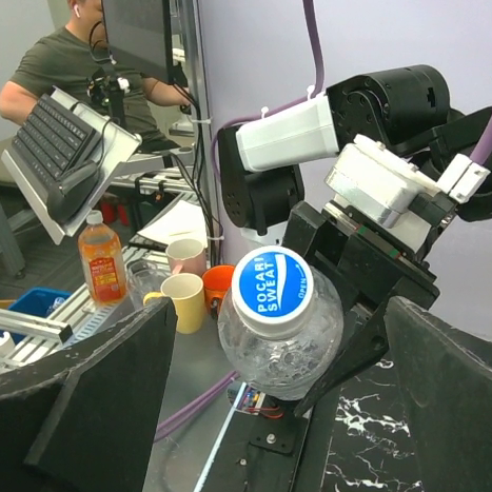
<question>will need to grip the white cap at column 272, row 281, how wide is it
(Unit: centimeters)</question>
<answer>That'd be about 2.8 centimeters.</answer>
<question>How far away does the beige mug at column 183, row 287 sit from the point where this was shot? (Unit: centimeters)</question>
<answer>81.9 centimeters or so.</answer>
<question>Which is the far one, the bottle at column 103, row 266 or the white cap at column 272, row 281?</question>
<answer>The bottle is the farther one.</answer>
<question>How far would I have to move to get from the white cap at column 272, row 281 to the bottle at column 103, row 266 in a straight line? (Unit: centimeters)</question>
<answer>About 79.1 centimeters.</answer>
